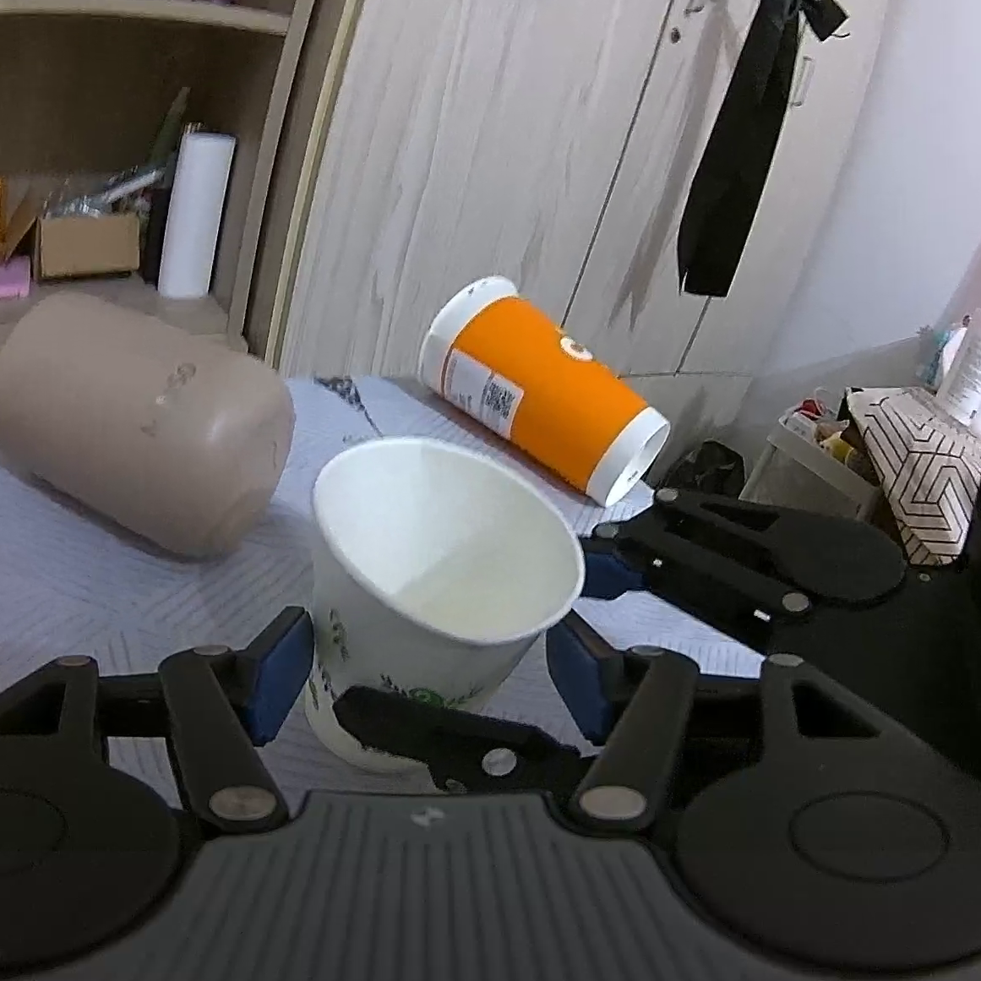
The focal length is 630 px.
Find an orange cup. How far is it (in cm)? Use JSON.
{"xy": [493, 354], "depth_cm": 34.4}
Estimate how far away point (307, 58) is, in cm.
49.3
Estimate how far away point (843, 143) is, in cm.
96.4
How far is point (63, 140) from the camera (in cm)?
62.4
